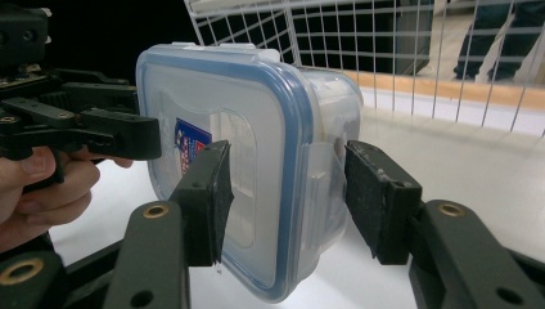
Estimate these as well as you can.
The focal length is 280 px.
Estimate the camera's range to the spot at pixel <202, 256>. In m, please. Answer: 0.072 m
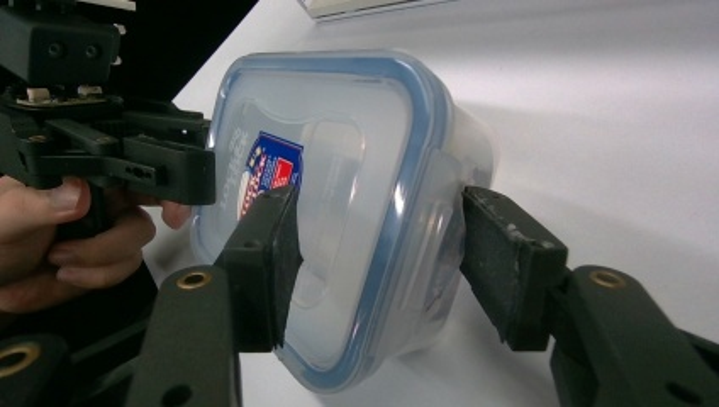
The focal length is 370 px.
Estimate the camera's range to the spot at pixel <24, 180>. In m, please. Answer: 0.154 m
